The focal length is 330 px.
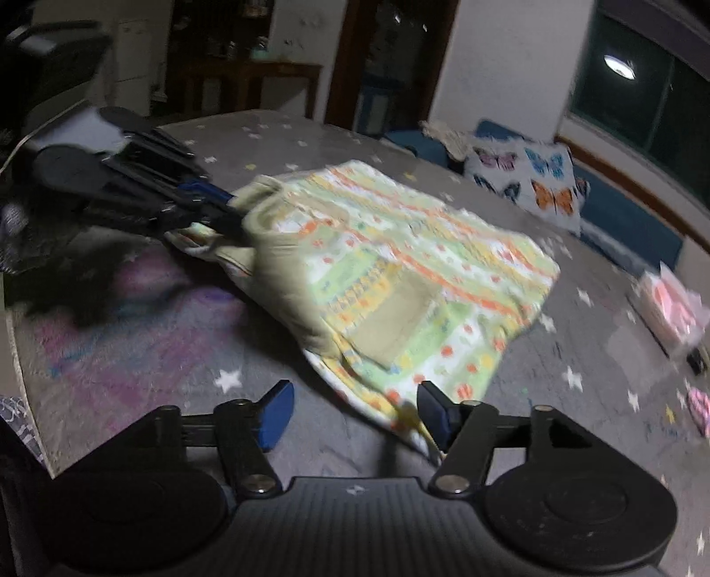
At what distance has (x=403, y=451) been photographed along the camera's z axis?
168mm

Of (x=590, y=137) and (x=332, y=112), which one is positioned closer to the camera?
(x=590, y=137)

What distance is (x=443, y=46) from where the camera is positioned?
4.982ft

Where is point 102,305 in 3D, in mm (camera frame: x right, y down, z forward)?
(-193, -2, 194)

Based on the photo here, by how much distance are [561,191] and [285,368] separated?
1583 millimetres

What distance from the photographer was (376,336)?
0.218 meters

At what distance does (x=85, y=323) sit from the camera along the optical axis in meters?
0.178

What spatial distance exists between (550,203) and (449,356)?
56.41 inches

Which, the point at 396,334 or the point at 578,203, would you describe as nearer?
the point at 396,334

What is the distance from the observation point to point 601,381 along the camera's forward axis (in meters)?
0.236

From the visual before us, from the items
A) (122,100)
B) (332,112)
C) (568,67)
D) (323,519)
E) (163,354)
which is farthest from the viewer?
(122,100)

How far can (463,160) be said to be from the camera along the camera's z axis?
143.7cm

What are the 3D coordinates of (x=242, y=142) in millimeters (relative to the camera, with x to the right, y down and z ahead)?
(-205, -293, 505)

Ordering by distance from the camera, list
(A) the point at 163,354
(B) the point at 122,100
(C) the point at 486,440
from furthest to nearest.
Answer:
(B) the point at 122,100
(A) the point at 163,354
(C) the point at 486,440

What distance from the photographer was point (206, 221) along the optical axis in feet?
0.567

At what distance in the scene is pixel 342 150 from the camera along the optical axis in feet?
1.797

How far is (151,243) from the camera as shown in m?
0.256

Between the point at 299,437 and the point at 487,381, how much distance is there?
0.125 meters

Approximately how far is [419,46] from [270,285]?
4346mm

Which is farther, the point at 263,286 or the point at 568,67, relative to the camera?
the point at 568,67

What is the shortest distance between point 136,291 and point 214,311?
7.2 centimetres

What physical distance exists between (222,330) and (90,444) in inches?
4.57

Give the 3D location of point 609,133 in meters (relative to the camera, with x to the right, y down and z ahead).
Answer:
(1.820, -1.262, 1.593)
